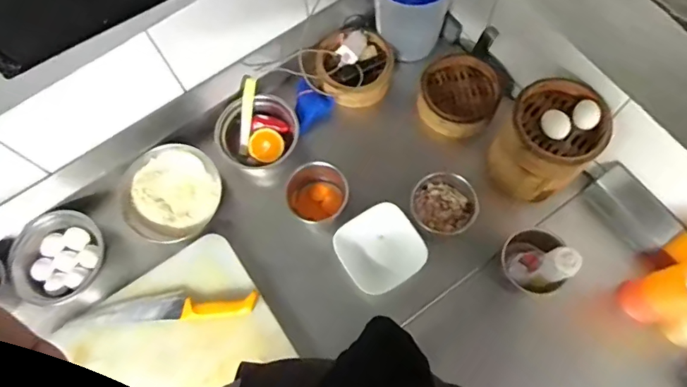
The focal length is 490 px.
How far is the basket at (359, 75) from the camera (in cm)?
105.3
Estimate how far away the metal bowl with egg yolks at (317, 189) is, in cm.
97.7
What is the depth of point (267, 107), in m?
1.003
